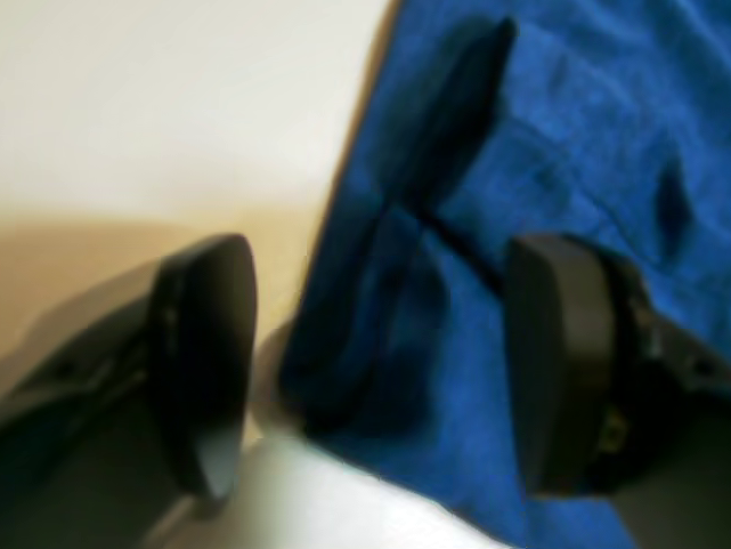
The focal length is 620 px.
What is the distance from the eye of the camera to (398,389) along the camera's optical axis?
0.128 m

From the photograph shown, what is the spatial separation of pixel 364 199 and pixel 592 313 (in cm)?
6.1

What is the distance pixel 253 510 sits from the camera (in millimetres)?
119

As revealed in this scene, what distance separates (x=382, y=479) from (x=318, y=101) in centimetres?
7.9

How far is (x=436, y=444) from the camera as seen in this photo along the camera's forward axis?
12.9 cm

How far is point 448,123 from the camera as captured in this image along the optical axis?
5.43 inches

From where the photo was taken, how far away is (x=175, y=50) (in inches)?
4.60

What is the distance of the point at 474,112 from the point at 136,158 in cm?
7.2

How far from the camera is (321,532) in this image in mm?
122

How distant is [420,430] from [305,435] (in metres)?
0.024

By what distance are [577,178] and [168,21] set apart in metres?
0.094

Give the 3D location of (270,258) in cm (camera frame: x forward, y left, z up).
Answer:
(12.2, 1.8, 0.3)

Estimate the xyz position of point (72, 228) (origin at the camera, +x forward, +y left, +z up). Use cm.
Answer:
(10.9, 5.0, 0.8)

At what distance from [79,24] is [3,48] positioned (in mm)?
13

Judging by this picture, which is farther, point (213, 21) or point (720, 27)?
point (720, 27)

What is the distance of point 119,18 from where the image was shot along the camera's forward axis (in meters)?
0.114

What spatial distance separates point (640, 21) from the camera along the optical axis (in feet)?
0.537

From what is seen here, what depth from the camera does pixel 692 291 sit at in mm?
144

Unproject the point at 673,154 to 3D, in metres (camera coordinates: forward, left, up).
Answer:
(0.158, -0.079, 0.031)

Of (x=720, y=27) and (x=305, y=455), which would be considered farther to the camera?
(x=720, y=27)

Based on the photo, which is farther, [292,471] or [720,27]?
[720,27]
